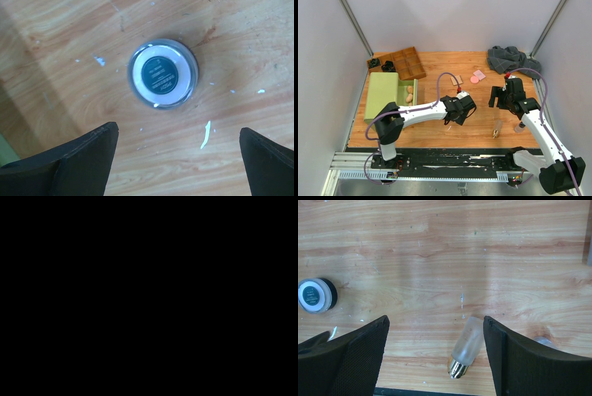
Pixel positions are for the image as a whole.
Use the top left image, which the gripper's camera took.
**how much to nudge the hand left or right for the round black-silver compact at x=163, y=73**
1.4 cm left

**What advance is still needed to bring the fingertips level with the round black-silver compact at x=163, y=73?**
5.9 cm

